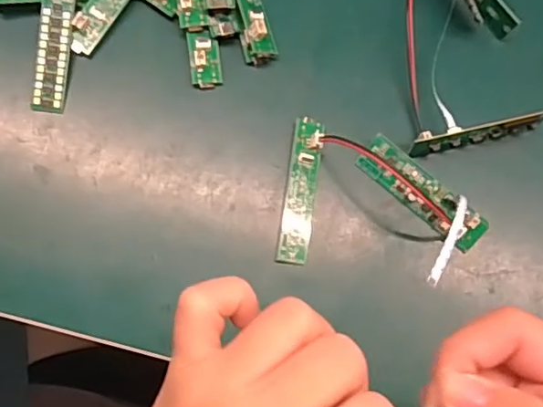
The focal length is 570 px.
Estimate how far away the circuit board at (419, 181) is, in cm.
33.2
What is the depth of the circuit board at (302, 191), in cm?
32.9
